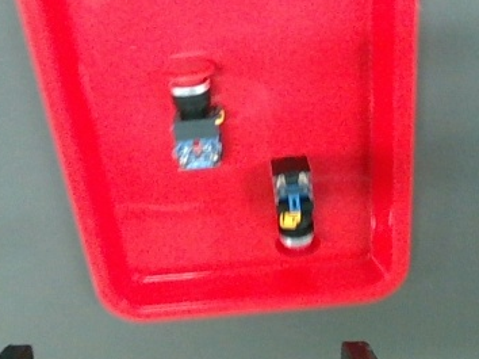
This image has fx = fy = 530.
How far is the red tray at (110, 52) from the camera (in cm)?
38.6
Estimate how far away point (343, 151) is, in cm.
41.8
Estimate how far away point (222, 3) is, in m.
0.373
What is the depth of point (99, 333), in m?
0.498
